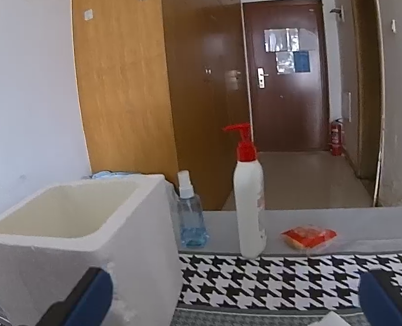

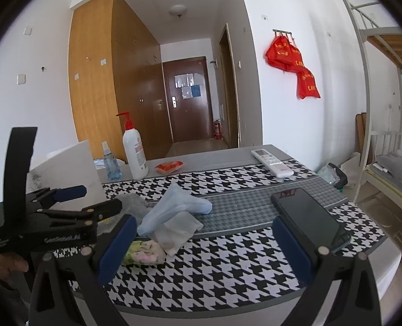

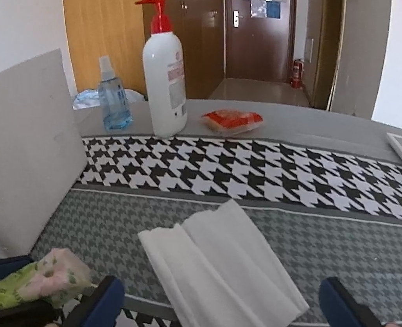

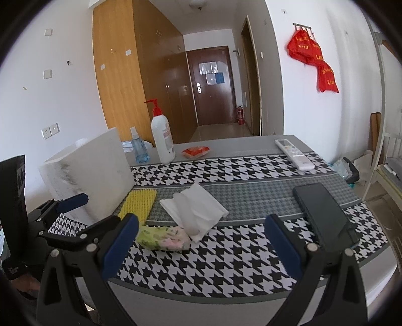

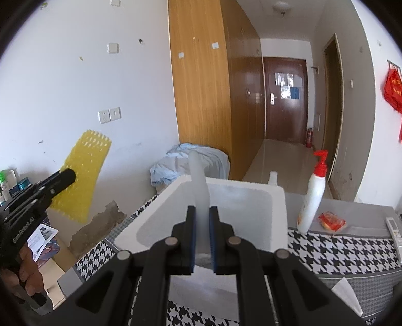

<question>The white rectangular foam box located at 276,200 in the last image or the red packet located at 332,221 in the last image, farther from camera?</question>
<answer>Of the white rectangular foam box located at 276,200 in the last image and the red packet located at 332,221 in the last image, the more remote from the camera is the red packet.</answer>
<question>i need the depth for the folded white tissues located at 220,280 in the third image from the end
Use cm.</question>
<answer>In camera coordinates, the folded white tissues located at 220,280 in the third image from the end has a depth of 13.6 centimetres.</answer>
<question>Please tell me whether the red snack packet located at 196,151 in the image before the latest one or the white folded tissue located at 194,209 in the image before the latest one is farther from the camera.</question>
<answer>In terms of distance to the camera, between the red snack packet located at 196,151 in the image before the latest one and the white folded tissue located at 194,209 in the image before the latest one the larger belongs to the red snack packet.</answer>
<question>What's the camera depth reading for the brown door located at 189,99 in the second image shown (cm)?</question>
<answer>In camera coordinates, the brown door located at 189,99 in the second image shown has a depth of 366.6 centimetres.</answer>
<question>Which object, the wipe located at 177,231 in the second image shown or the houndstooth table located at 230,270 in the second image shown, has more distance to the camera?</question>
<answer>Ranking the wipe located at 177,231 in the second image shown and the houndstooth table located at 230,270 in the second image shown by depth, the farther comes out as the wipe.</answer>
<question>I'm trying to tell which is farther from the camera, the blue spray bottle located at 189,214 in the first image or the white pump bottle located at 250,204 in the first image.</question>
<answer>Between the blue spray bottle located at 189,214 in the first image and the white pump bottle located at 250,204 in the first image, the object deeper in the scene is the blue spray bottle.</answer>
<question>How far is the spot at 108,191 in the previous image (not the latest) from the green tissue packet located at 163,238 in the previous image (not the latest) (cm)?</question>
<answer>The actual distance between the spot at 108,191 in the previous image (not the latest) and the green tissue packet located at 163,238 in the previous image (not the latest) is close to 17.5 centimetres.</answer>
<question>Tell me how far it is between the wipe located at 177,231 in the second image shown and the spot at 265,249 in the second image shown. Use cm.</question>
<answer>As the crow flies, the wipe located at 177,231 in the second image shown to the spot at 265,249 in the second image shown is 13.1 centimetres.</answer>
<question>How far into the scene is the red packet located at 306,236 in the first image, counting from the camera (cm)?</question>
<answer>The red packet located at 306,236 in the first image has a depth from the camera of 42.9 centimetres.</answer>
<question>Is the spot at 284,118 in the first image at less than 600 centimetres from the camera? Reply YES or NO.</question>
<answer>YES</answer>
